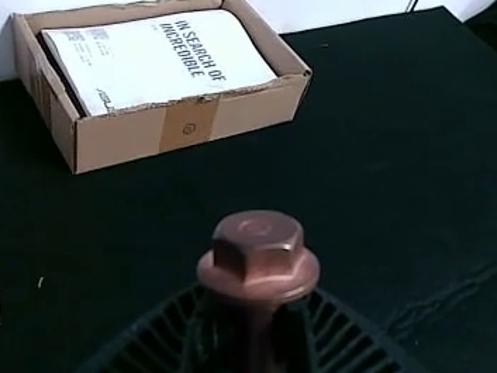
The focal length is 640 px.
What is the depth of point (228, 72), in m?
0.438
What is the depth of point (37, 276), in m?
0.342
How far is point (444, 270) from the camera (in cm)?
43.7
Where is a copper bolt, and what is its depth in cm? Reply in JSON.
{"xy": [258, 268], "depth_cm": 11.1}
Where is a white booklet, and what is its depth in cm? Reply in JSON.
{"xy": [190, 54], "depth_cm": 43.6}
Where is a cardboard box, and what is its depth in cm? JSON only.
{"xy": [114, 138], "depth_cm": 38.7}
